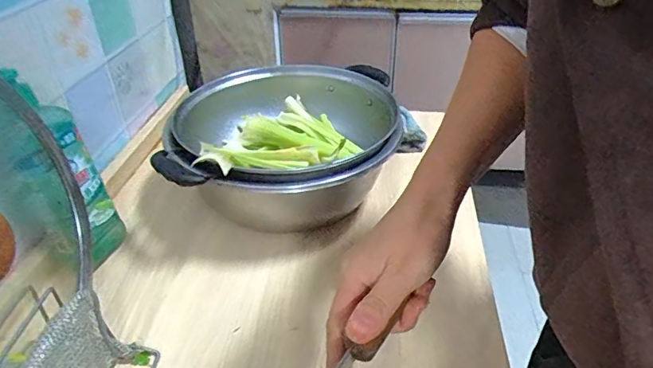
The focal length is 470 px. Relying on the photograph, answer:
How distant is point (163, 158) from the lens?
1.617ft

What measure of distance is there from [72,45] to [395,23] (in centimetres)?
114.5

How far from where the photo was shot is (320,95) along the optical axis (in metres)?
0.68

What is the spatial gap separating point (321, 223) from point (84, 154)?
27.1cm

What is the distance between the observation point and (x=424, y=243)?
298 mm

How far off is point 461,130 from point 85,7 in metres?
0.51

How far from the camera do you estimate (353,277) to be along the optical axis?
30.1 cm

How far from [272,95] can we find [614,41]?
0.57 metres

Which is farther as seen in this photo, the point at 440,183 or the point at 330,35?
the point at 330,35

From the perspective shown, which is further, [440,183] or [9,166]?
[9,166]

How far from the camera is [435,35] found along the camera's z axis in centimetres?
156.5

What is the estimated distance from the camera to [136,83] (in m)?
0.71

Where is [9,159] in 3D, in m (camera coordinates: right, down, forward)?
(-0.289, -0.022, 0.430)

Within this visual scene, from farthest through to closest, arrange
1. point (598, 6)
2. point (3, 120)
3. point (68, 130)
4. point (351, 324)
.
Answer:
point (68, 130), point (3, 120), point (351, 324), point (598, 6)

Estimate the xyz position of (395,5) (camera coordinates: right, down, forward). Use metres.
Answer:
(0.221, -0.571, 1.508)

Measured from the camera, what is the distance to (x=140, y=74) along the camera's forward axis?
722 millimetres

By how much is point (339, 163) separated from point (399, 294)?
21.9cm

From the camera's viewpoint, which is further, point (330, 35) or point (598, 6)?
point (330, 35)

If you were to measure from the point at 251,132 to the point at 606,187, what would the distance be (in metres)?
0.51

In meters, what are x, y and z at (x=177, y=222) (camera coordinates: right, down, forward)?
(-0.183, 0.047, 0.576)

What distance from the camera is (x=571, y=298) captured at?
7.44 inches

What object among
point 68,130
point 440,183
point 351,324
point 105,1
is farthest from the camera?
point 105,1

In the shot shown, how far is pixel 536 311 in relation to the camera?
532 mm
